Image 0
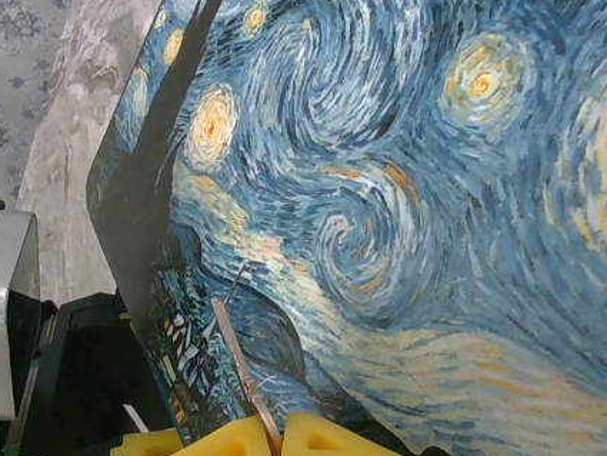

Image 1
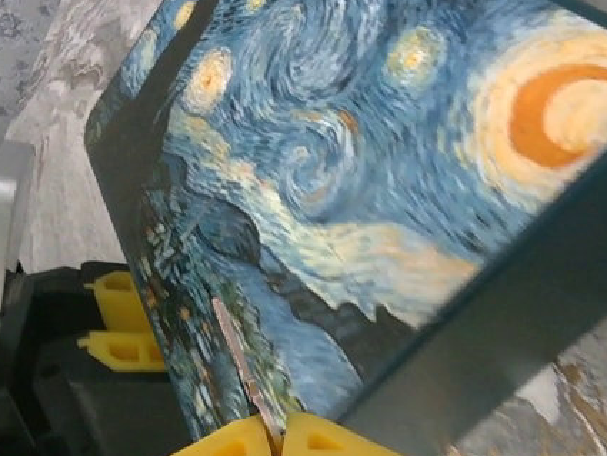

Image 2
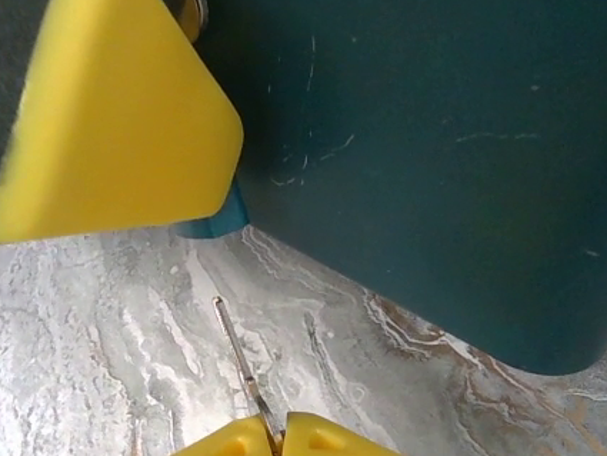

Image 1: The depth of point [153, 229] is seventeen centimetres.
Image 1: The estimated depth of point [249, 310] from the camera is fourteen centimetres.
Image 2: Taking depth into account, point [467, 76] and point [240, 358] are ten centimetres apart.
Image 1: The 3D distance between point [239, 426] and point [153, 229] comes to ten centimetres.
